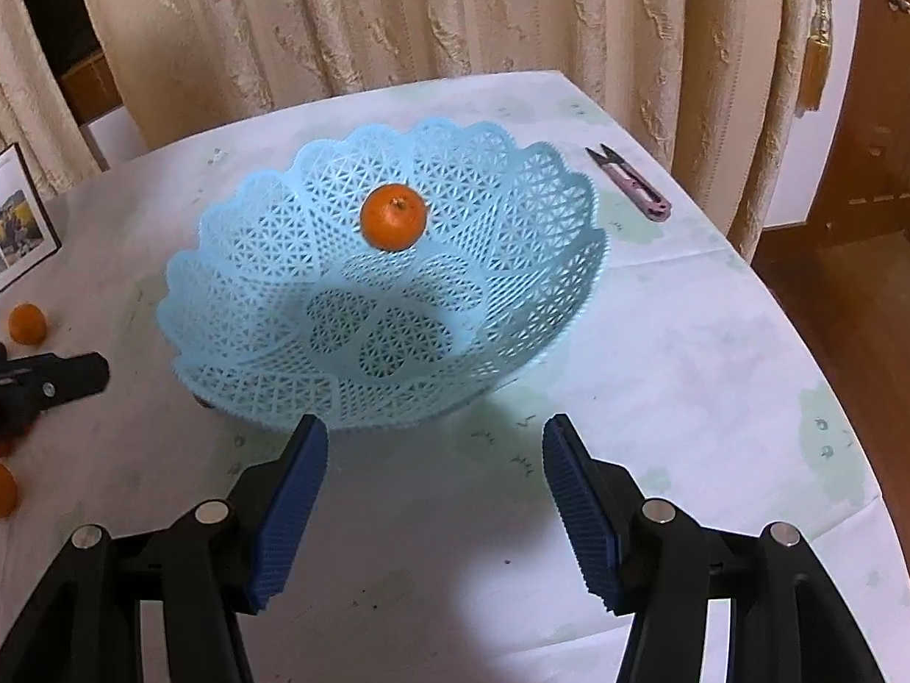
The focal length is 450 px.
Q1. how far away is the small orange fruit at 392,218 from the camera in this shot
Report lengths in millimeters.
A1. 248 millimeters

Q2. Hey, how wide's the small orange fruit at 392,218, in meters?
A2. 0.038 meters

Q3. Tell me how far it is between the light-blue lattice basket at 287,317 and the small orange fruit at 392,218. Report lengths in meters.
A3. 0.080 meters

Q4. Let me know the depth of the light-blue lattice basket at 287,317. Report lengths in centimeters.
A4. 23.8 centimeters

